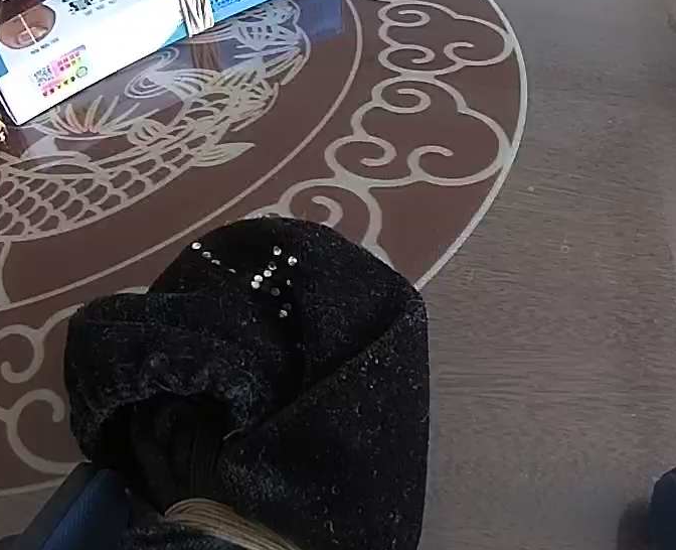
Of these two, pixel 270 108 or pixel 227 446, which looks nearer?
pixel 227 446

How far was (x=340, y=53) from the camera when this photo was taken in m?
0.206

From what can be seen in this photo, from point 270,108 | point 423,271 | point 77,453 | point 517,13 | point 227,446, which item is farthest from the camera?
point 517,13

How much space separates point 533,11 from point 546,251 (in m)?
0.127

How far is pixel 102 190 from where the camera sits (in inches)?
6.74

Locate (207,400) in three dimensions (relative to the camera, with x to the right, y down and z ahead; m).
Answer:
(-0.021, 0.020, 0.097)

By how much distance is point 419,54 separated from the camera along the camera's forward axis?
0.203 meters

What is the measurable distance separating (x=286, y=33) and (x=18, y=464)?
0.558 feet

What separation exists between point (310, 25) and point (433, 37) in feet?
0.151

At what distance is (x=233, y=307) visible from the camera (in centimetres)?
10.3

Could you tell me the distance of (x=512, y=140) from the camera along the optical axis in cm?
17.3

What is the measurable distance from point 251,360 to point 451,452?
48 millimetres

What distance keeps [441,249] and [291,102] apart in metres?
0.074

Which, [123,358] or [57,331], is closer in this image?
[123,358]

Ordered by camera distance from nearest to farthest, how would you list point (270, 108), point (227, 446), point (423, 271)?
point (227, 446)
point (423, 271)
point (270, 108)

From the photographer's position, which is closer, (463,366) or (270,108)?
(463,366)

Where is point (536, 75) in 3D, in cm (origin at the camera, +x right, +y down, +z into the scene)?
(6.6, -6.8, 19.4)

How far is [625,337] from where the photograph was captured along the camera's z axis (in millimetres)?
131

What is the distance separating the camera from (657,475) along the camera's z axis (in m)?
0.110

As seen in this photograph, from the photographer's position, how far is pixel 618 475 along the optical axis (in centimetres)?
11.2

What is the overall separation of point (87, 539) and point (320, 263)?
2.54 inches

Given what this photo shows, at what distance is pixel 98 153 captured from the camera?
0.596 ft

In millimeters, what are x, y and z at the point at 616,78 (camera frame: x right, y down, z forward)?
(96, -70, 193)
